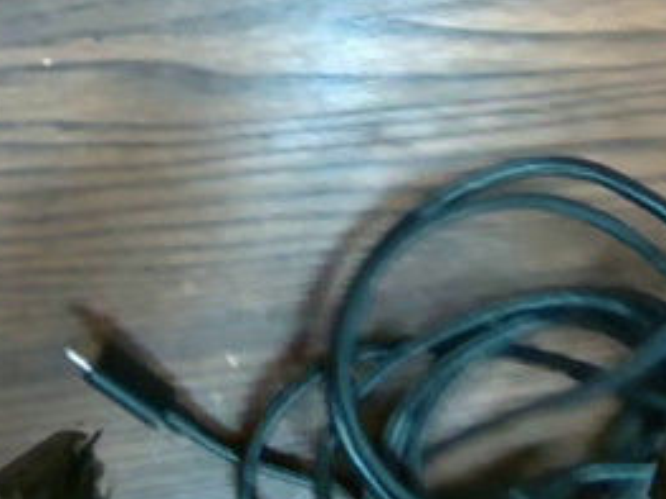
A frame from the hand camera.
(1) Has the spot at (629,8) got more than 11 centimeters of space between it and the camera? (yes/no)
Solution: yes
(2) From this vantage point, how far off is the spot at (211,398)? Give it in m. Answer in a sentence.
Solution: The spot at (211,398) is at a depth of 0.219 meters.
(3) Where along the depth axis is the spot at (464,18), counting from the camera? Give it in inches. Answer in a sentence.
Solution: Looking through the camera, the spot at (464,18) is about 8.4 inches away.
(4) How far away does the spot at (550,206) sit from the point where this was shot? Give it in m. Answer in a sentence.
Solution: From the lens, the spot at (550,206) is about 0.224 meters away.
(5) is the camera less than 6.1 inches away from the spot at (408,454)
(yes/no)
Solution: no
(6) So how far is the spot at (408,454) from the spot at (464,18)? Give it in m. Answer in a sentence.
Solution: The spot at (464,18) lies at a distance from the spot at (408,454) of about 0.118 meters.
